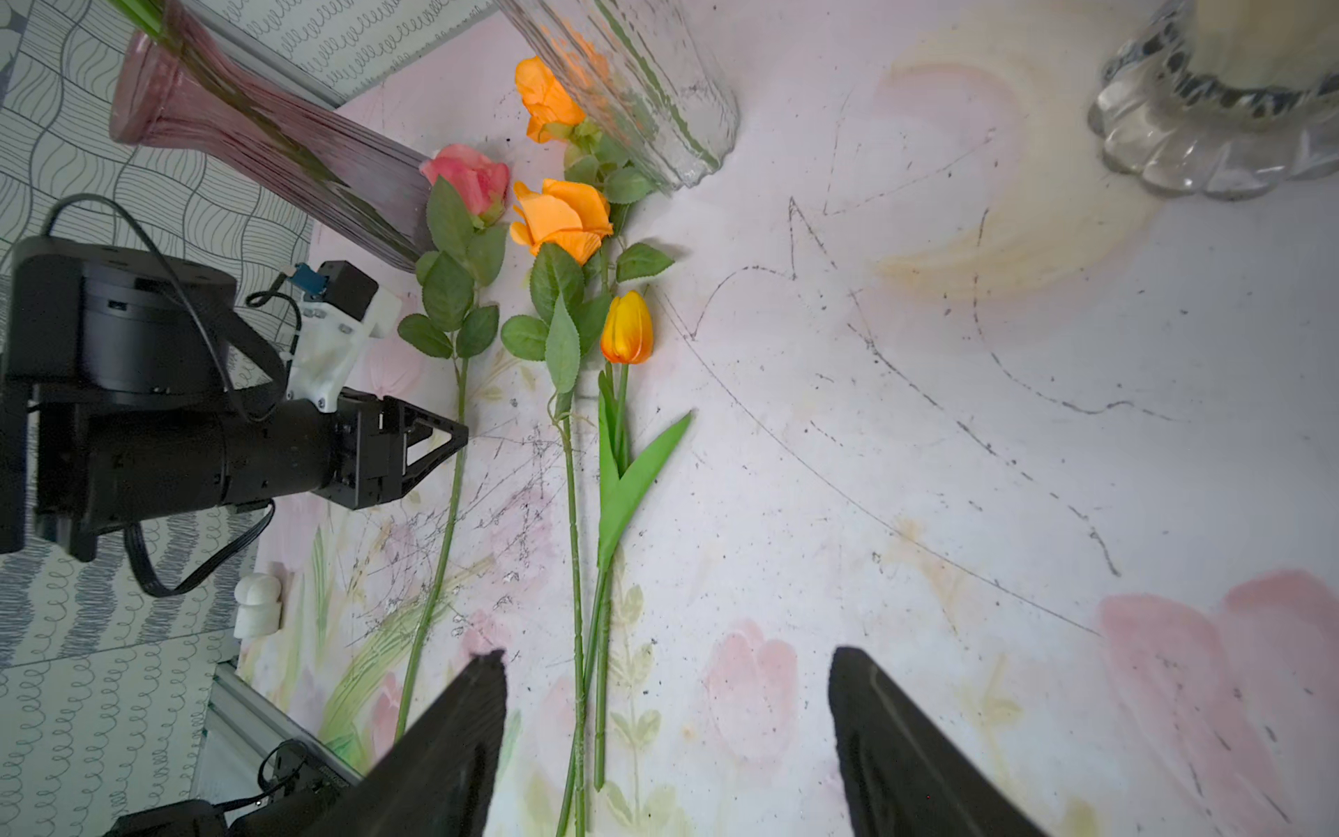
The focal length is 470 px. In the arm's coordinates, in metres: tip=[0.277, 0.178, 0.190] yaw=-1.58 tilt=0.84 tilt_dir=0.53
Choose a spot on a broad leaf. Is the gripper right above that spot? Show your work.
Broad leaf: at (476, 335)
Spot straight below the gripper: (836, 587)
Error right in the picture ≈ -0.280 m
Error up in the picture ≈ 0.177 m
Picture right, in the arm's axes = (cos(yaw), sin(yaw)) = (cos(-1.58), sin(-1.58)) = (-0.009, -1.000)
Picture up, in the arm's axes = (-sin(yaw), cos(yaw)) = (1.000, -0.009)
Move = error right * picture right + error up * picture up = -0.280 * (-0.009, -1.000) + 0.177 * (1.000, -0.009) = (0.180, 0.278) m
New position = tip + move = (0.277, 0.178) + (0.180, 0.278) = (0.457, 0.456) m
Distance to move = sqrt(0.180^2 + 0.278^2) = 0.331 m
Lined up (within 0.02 m)? 0.331 >= 0.02, so no
